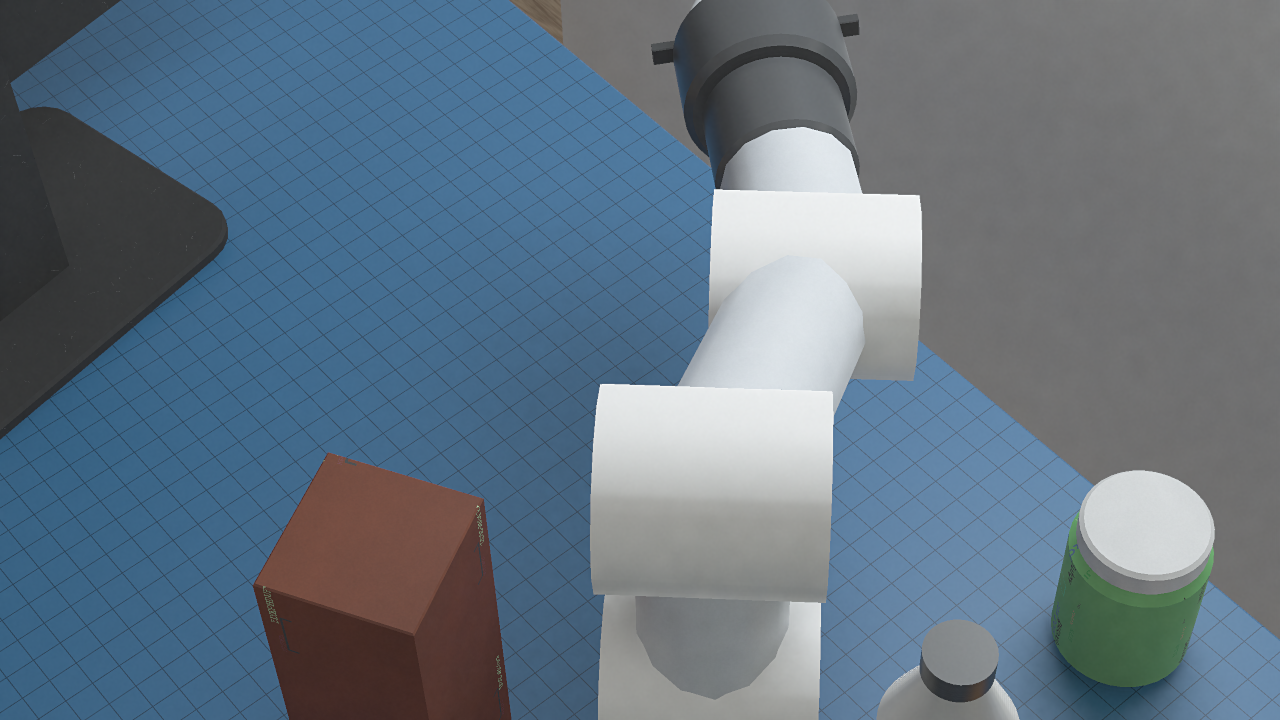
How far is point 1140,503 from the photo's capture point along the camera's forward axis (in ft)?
3.477

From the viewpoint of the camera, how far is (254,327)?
49.64 inches

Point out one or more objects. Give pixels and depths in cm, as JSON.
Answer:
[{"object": "jar", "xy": [1133, 578], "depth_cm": 103.7}]

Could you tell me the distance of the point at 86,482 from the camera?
1.198m

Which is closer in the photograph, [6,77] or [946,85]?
[6,77]

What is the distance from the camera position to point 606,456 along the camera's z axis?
847 millimetres

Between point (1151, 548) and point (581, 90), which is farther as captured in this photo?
point (581, 90)

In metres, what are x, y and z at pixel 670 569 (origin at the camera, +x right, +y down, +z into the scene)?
(0.011, 0.077, 0.854)

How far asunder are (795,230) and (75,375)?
46.0 centimetres

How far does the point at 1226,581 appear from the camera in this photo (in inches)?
69.70

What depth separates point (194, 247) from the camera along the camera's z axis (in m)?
1.285

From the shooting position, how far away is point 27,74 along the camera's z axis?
54.66 inches

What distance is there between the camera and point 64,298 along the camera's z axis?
1.263m

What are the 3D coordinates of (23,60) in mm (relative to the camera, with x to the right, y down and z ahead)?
(-321, -156, 1209)

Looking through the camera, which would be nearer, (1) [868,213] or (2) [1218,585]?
(1) [868,213]

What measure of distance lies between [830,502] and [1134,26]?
0.766 m

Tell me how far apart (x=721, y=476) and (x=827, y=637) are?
30.7 centimetres

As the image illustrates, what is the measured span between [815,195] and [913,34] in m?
0.757
